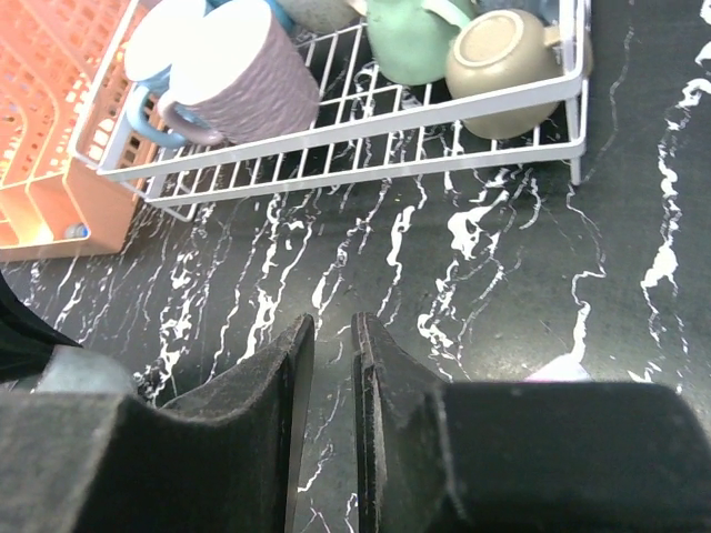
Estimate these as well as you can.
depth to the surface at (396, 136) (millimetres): 392
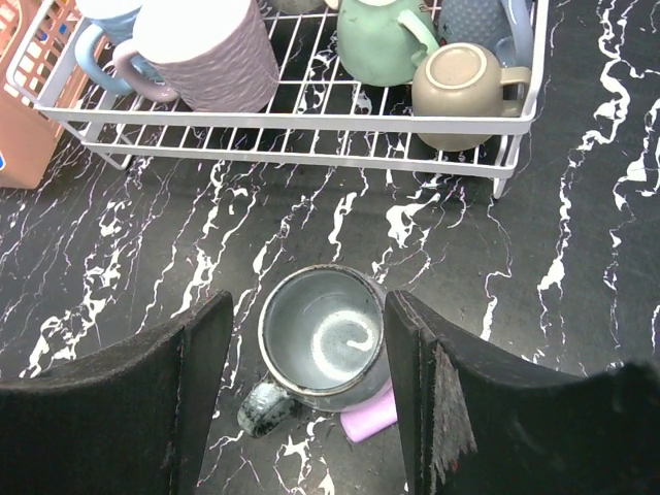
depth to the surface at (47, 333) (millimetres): 397
